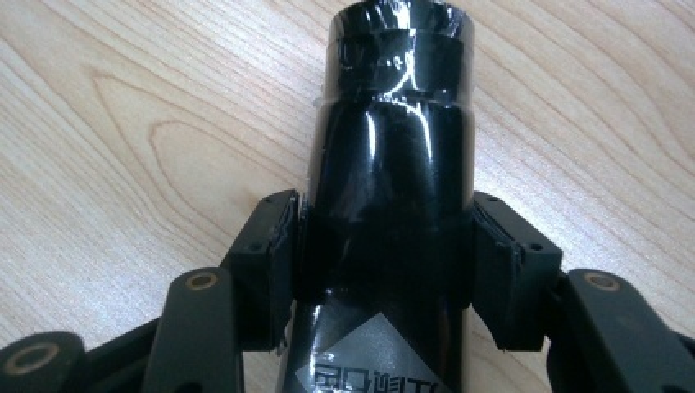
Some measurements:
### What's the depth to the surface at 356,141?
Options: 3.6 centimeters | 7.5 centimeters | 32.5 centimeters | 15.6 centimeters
7.5 centimeters

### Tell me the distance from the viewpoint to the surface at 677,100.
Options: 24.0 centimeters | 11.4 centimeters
11.4 centimeters

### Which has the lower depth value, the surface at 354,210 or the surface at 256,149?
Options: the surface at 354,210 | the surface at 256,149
the surface at 354,210

